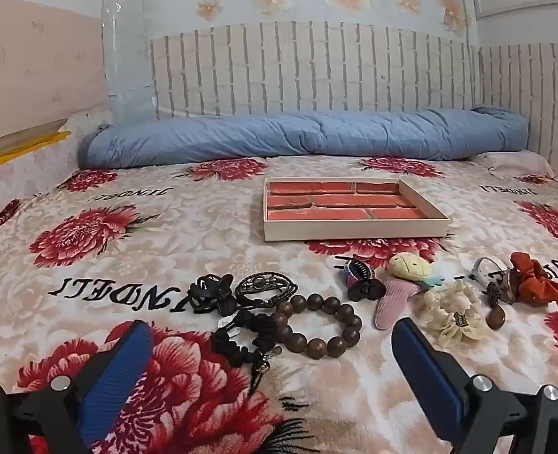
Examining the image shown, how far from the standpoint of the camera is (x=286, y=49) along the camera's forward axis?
4.068 ft

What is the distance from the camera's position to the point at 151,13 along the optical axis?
1.112 meters

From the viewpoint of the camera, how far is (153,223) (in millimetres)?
544

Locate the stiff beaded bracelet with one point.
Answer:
(320, 326)

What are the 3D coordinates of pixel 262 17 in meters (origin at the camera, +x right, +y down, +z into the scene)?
(-0.073, -1.037, 1.163)

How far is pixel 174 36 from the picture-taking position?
1184 millimetres

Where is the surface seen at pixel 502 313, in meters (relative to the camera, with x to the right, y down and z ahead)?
(0.267, 0.098, 0.258)

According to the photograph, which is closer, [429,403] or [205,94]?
[429,403]

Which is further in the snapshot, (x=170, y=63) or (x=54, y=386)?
(x=170, y=63)

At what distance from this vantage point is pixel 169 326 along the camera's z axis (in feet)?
0.961

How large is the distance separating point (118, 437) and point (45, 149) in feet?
3.551

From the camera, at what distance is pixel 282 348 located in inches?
10.23

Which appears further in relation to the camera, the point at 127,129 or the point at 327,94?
the point at 327,94

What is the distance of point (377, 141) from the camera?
3.296ft

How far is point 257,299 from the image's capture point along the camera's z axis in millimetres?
306

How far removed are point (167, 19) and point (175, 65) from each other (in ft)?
0.906

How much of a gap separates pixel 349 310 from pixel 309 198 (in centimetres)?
36.1

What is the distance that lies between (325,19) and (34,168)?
4.686 ft
